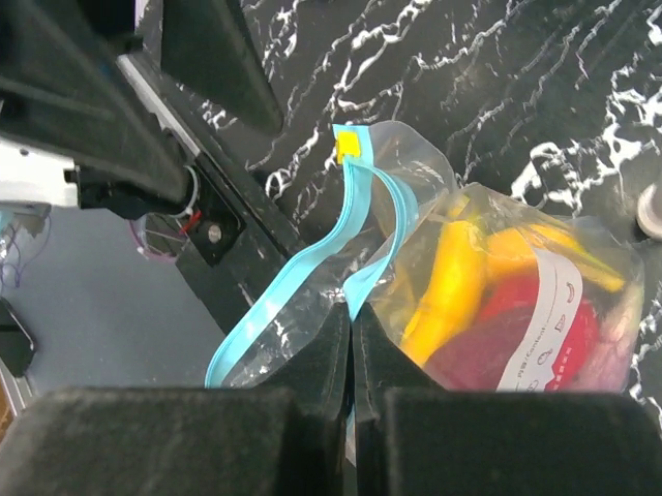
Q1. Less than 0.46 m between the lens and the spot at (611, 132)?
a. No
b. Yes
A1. b. Yes

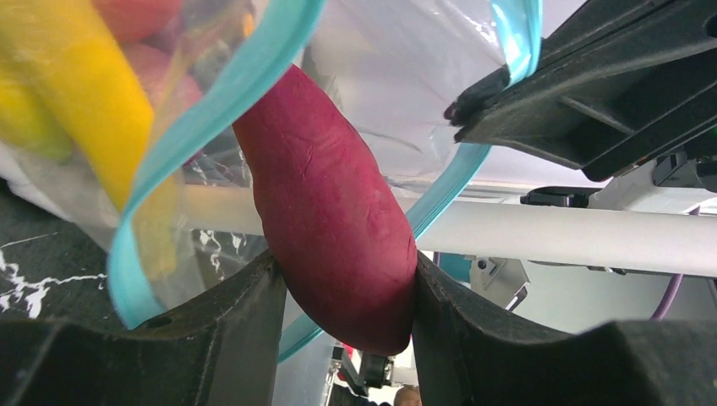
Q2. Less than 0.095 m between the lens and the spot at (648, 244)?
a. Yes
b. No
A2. b. No

